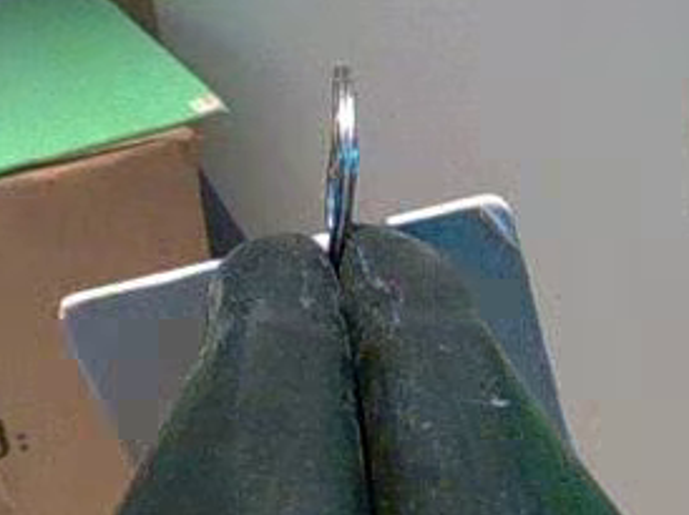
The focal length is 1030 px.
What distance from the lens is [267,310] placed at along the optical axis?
0.078 m

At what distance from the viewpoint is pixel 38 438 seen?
0.899 meters

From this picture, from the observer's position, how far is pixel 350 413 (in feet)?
0.229

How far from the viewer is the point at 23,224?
2.591ft

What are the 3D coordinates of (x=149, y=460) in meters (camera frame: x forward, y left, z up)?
(0.067, 0.013, -0.014)

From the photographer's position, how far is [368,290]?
0.273 feet

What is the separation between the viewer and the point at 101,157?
31.46 inches

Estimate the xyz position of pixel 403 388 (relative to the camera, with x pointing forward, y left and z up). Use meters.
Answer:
(0.071, -0.004, -0.009)

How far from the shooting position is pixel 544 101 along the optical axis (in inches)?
24.20

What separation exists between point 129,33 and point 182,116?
0.199 metres

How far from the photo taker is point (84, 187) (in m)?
0.797

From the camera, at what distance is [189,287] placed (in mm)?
111

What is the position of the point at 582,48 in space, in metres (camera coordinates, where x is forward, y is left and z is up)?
(0.573, -0.131, 0.116)
